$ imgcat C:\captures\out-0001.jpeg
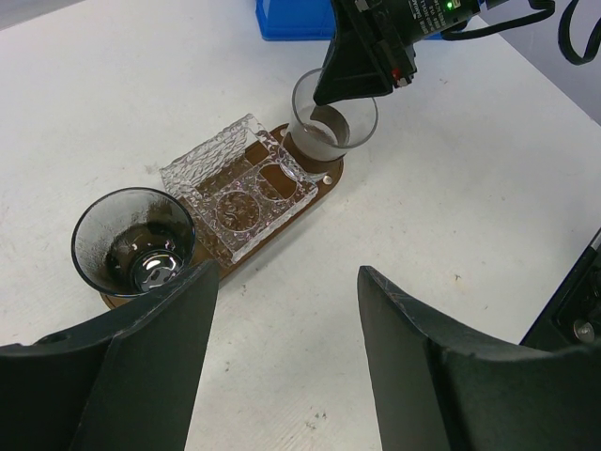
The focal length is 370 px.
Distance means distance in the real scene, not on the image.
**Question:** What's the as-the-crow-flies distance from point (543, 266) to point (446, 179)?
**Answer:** about 6.8 inches

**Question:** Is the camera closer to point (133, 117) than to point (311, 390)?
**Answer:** no

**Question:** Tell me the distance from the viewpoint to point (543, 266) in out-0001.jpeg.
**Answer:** about 19.3 inches

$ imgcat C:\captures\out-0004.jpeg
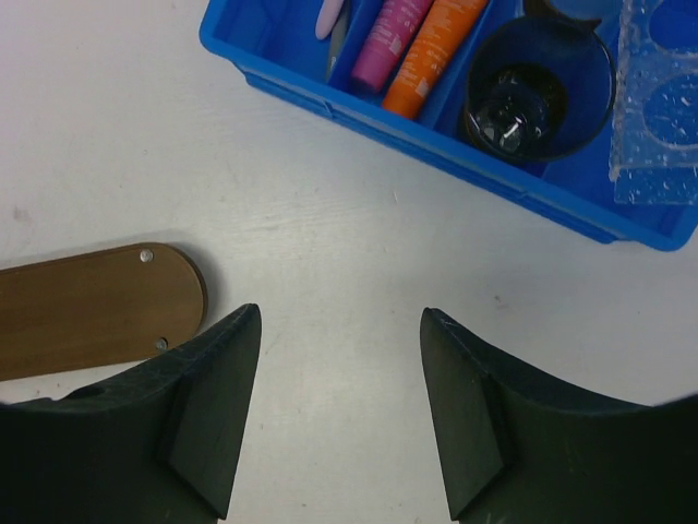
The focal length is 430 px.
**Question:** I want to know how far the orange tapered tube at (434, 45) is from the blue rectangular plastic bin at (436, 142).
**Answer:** about 4.0 inches

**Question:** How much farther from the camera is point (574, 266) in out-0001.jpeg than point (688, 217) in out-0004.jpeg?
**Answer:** 9.7 inches

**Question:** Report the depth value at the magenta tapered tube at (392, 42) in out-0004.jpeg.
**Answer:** about 13.0 inches

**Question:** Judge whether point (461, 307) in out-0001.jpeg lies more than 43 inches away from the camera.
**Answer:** no

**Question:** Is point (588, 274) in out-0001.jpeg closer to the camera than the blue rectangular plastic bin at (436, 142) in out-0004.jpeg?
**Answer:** no

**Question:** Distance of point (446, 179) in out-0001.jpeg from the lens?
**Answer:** about 19.9 inches

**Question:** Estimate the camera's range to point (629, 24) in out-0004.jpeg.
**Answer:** about 8.9 inches

